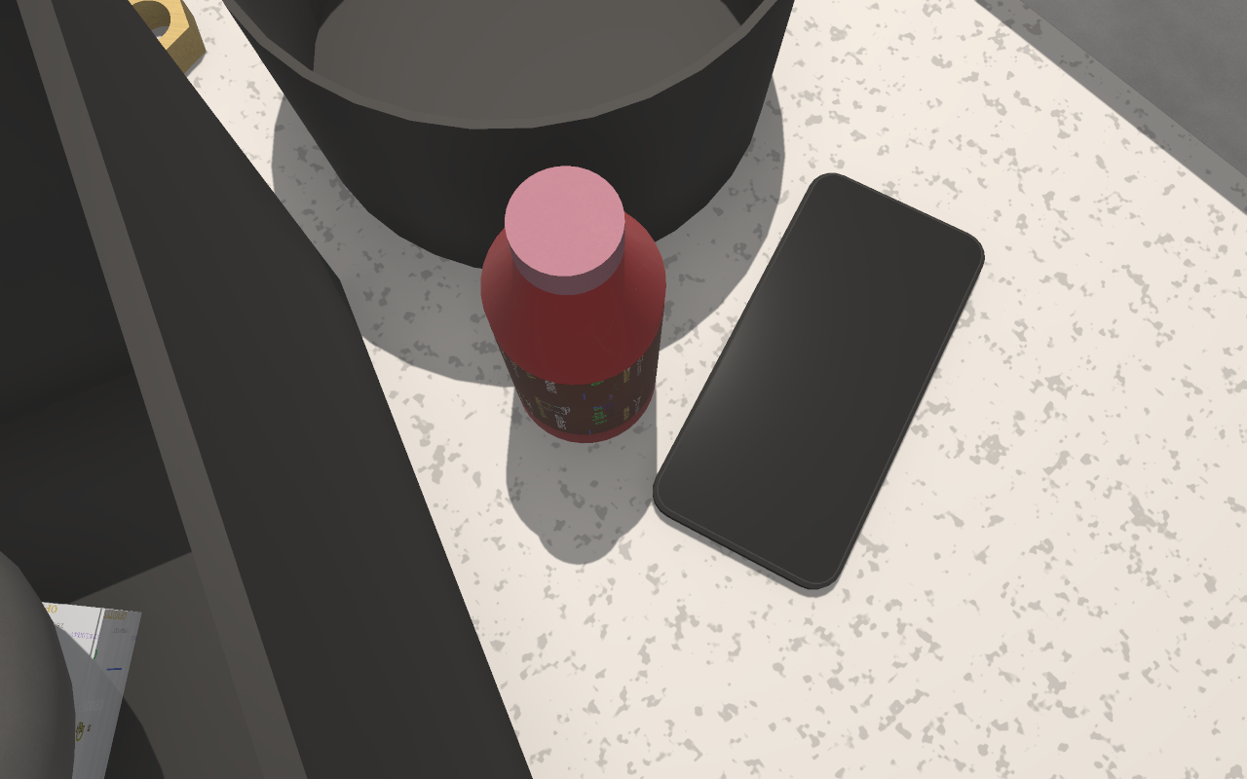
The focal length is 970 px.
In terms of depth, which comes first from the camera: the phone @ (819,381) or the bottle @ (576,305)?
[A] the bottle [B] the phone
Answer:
A
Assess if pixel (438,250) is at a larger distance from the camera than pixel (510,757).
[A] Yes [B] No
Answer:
A
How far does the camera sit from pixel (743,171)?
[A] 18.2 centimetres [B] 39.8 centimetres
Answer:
B
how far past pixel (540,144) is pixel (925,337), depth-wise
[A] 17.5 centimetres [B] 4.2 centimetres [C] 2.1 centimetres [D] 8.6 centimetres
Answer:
D
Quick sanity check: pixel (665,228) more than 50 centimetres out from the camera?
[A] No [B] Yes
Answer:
A
